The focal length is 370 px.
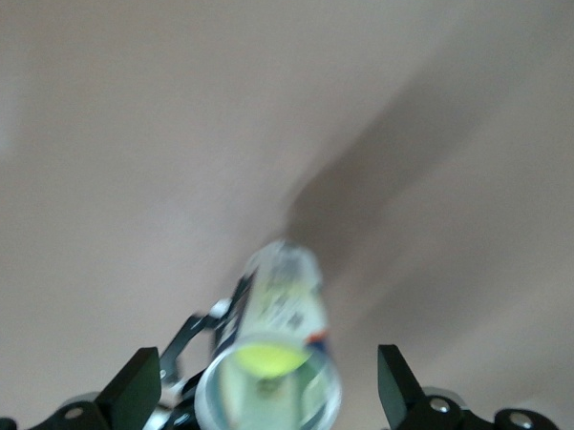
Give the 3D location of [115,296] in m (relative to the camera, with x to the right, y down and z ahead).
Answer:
(-0.252, 0.119, 0.543)

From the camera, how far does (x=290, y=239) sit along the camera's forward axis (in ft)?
1.463

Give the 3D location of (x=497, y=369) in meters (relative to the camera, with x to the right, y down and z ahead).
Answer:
(0.281, 0.207, 0.483)

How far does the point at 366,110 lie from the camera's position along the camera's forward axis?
14.22 inches

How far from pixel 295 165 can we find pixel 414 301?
0.745 feet

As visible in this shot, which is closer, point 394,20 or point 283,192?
point 394,20

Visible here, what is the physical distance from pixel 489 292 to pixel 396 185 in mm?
179

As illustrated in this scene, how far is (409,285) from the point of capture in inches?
17.59

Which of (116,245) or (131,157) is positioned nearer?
(131,157)

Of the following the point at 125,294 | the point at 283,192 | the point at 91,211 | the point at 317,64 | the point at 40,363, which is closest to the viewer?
the point at 317,64

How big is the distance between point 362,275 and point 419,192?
12.6 cm

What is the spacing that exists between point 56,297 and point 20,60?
1.130 feet

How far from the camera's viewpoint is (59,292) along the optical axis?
0.561 metres

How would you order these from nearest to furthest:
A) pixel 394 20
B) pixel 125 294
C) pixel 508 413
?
pixel 508 413, pixel 394 20, pixel 125 294

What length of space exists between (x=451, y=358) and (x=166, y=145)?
0.454 m

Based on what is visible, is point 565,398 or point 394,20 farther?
point 565,398

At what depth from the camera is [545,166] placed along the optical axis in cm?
35.3

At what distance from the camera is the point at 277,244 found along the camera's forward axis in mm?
438

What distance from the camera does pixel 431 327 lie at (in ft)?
1.543

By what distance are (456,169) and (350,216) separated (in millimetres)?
121

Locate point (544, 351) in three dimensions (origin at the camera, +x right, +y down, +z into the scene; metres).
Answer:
(0.326, 0.173, 0.455)

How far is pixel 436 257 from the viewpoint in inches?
16.63

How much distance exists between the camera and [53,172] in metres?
0.462
